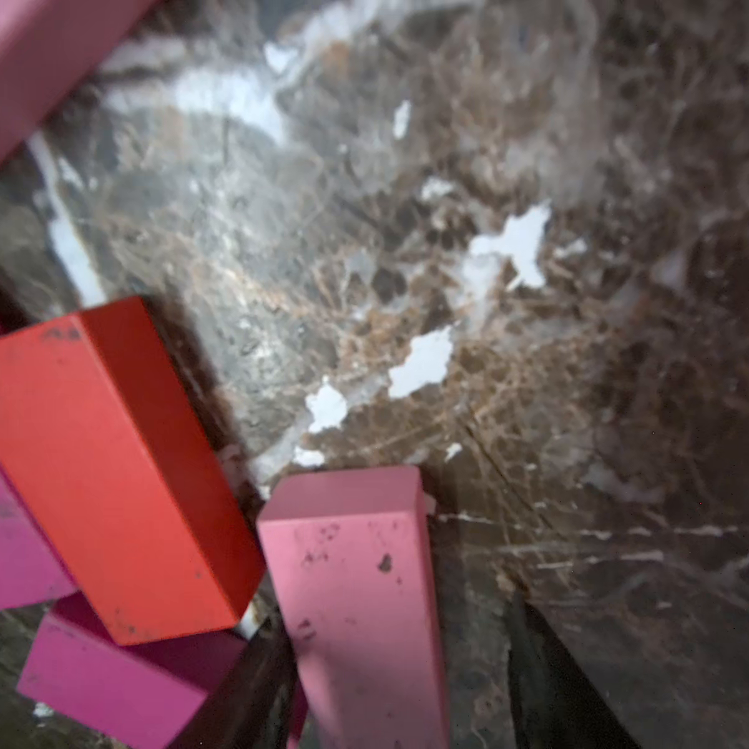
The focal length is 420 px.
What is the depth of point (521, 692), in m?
0.083
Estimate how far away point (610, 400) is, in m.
0.076
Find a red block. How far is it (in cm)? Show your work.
Pixel: (73, 399)
Edges: (36, 325), (187, 634)
Span in the image = √((187 − 36)² + (634 − 325)²) = 344 px
Real span ≈ 6.0 cm
Distance = focal length × real span / span in the image = 420 × 6.0 / 344 = 7.3 cm
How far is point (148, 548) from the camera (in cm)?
7.8
